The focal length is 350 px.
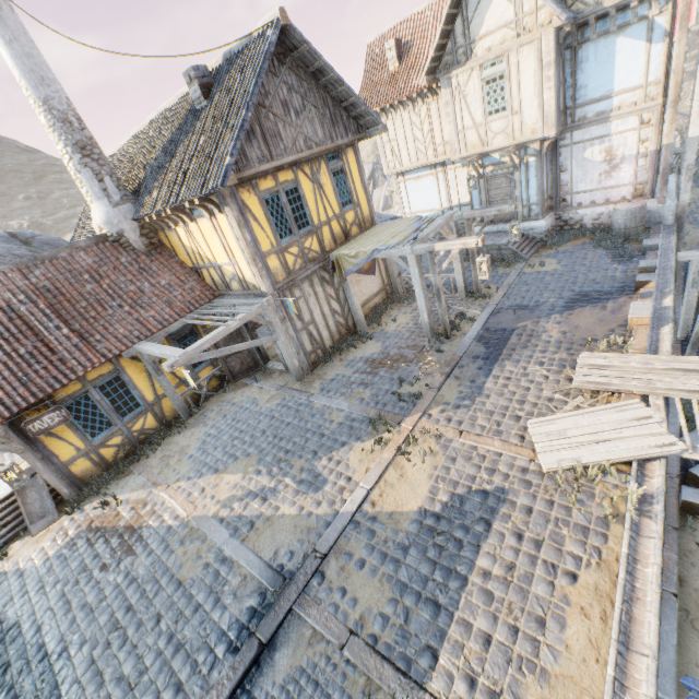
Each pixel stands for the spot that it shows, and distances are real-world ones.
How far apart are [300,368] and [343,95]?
8407mm

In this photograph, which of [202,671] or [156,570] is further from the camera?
[156,570]

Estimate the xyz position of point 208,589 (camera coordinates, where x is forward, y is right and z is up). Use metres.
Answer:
(6.18, -2.50, -4.24)

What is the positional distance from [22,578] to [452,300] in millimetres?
13901

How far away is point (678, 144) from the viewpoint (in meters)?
21.1

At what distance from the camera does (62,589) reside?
23.4 ft

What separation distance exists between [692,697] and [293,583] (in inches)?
198

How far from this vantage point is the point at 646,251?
11297 mm

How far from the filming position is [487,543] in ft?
17.8

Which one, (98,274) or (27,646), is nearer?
(27,646)

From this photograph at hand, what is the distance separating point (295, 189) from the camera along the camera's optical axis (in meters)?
10.3

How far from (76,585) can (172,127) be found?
41.1ft

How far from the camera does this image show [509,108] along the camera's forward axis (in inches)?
505

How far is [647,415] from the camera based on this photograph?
20.4ft

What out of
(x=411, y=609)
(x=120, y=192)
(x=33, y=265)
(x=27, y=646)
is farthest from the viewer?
(x=120, y=192)

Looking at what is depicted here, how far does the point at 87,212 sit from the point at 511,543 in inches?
777

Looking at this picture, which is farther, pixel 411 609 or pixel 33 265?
pixel 33 265

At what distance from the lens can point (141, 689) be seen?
16.9 ft

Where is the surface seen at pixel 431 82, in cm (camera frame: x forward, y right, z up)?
(1385, 327, 1058)

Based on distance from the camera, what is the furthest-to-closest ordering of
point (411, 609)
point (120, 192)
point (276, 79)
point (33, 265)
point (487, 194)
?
1. point (487, 194)
2. point (120, 192)
3. point (33, 265)
4. point (276, 79)
5. point (411, 609)

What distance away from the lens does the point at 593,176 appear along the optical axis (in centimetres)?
1335

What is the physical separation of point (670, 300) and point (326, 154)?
10.4m

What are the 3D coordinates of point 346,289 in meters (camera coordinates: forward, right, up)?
(12.04, -0.09, 2.05)
